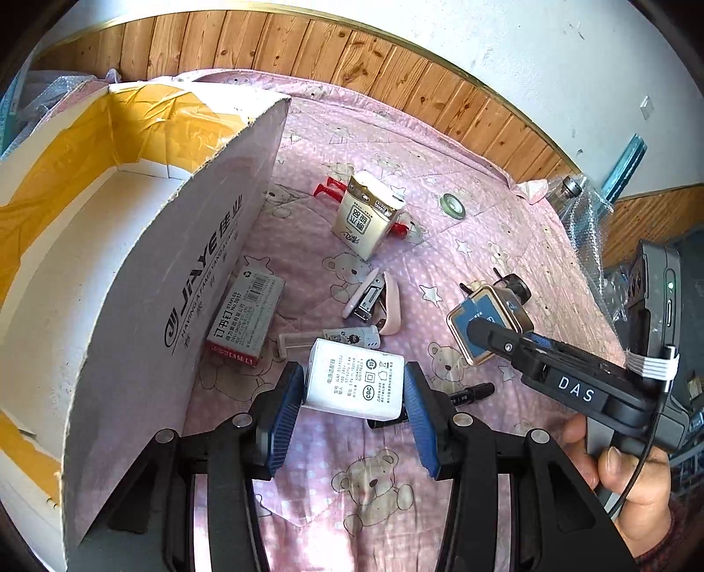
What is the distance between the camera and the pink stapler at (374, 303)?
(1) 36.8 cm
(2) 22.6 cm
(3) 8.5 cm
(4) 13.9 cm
(2)
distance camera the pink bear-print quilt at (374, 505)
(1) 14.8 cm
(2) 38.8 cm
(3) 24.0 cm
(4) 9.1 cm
(1)
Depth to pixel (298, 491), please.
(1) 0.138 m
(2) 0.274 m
(1)
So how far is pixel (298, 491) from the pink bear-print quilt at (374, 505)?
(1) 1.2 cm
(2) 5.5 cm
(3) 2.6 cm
(2)
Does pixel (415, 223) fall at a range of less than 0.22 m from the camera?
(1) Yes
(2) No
(2)
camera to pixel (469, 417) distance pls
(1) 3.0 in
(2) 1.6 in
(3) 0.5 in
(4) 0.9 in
(1)
